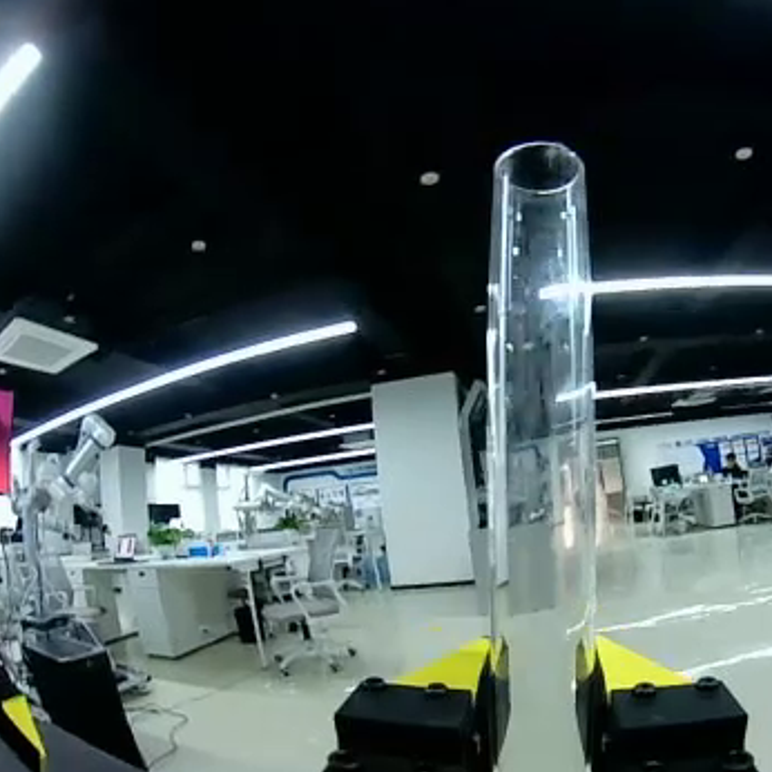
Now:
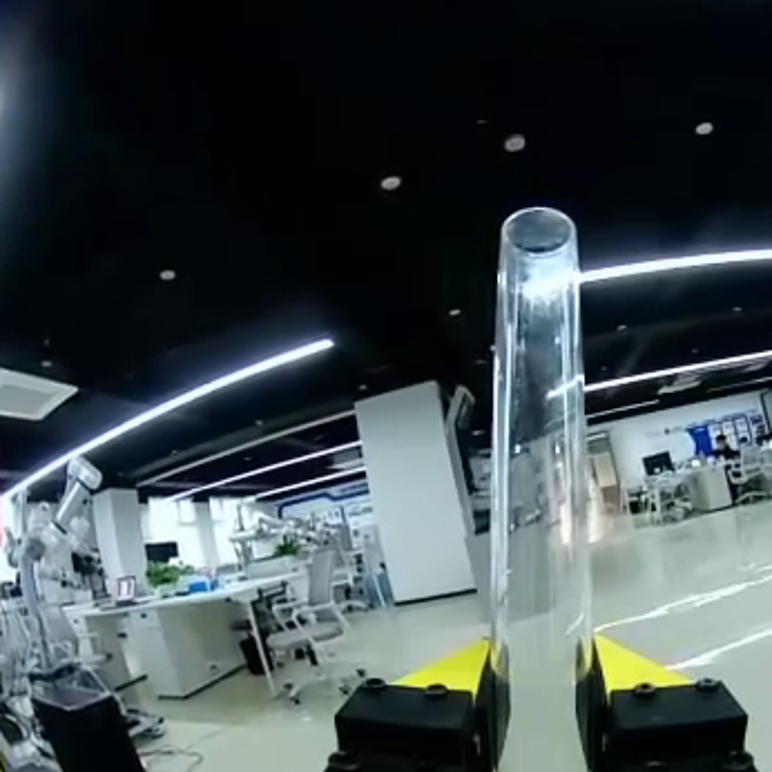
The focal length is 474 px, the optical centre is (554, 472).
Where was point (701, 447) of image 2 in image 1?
[710, 463]
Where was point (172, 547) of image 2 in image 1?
[175, 509]
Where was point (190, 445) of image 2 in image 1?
[204, 411]
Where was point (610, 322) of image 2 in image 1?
[629, 332]
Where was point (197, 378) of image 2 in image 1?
[218, 346]
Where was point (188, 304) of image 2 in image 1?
[212, 275]
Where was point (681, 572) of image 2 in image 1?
[680, 585]
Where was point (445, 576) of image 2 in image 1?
[444, 566]
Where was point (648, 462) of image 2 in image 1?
[655, 473]
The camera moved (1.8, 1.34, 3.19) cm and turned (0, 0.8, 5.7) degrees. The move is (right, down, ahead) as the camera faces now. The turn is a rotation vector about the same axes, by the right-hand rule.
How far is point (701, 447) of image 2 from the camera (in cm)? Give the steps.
Match in image 1: (710, 463)
Lens distortion: small
Corrected for the turn = (710, 463) rotated by (0, -0.8, -5.7) degrees = (701, 448)
Disparity in y = 448 − 447 = 1 px, too small to triangulate
Depth by eye ≈ 589.5 cm
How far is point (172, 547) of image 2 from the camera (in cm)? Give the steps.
Match in image 1: (175, 509)
Lens distortion: too large to triangulate
Depth by eye ≈ 499.5 cm
